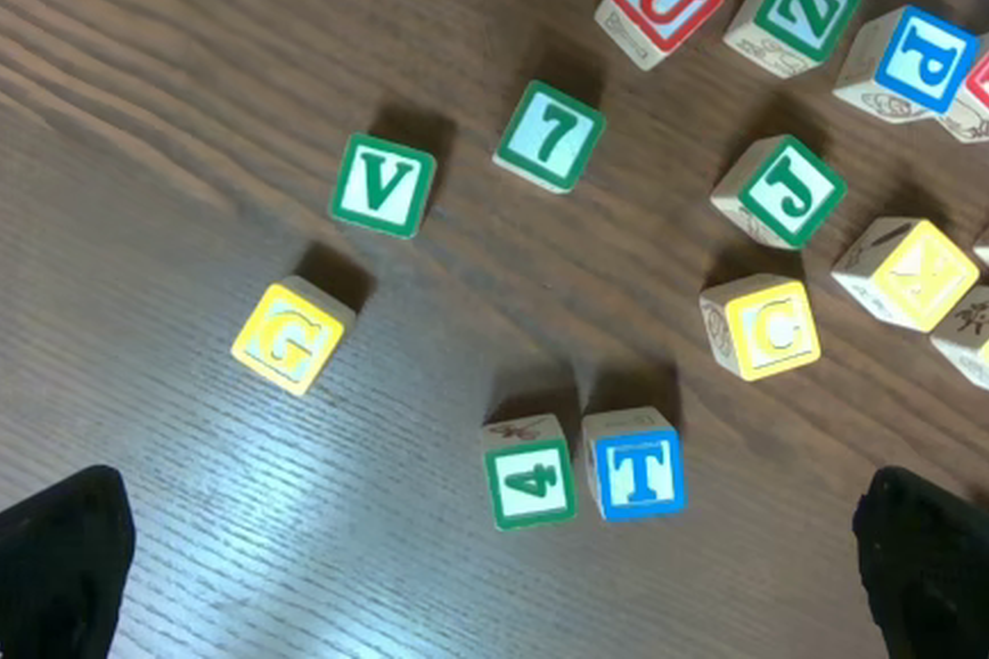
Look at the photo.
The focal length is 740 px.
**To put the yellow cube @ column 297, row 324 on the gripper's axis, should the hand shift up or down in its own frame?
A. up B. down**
B.

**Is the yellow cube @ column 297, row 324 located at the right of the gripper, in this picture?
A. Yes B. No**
B.

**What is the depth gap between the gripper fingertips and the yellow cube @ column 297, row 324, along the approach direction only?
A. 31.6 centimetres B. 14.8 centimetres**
B.

